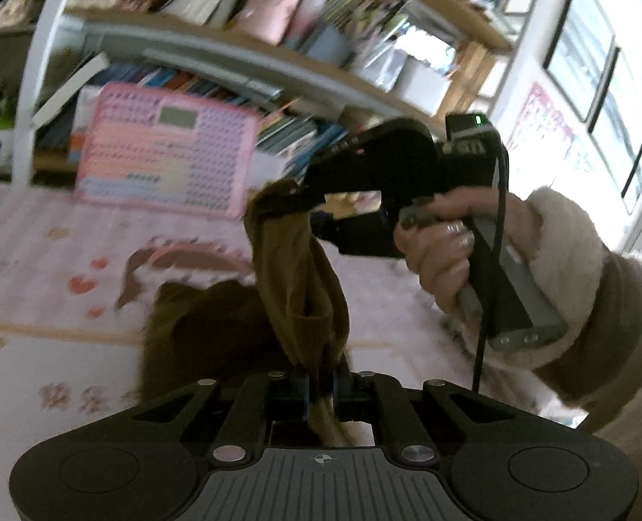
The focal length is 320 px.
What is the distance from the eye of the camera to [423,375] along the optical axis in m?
0.379

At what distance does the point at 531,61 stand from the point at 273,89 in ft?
3.835

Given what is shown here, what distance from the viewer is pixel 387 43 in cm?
48.6

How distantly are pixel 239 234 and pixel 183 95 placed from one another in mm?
280

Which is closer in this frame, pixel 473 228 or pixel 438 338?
pixel 473 228

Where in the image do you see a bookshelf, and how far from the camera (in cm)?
(237, 62), 55.0 cm

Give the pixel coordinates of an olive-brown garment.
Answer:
(298, 286)

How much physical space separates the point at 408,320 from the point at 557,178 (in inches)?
56.51

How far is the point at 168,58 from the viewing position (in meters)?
0.435

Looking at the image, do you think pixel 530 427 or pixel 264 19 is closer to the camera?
pixel 530 427

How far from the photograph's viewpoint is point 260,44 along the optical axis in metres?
0.451

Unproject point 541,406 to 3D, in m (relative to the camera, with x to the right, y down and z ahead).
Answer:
(0.368, 0.235, 0.402)

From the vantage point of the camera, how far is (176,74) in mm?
487

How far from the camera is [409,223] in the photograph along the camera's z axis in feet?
0.663

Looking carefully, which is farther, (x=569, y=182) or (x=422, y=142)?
(x=569, y=182)

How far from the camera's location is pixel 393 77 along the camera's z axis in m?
0.542

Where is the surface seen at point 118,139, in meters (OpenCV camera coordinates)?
(-0.335, -0.207, 0.433)

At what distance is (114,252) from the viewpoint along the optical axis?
13.91 inches

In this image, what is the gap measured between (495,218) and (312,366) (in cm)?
14.7
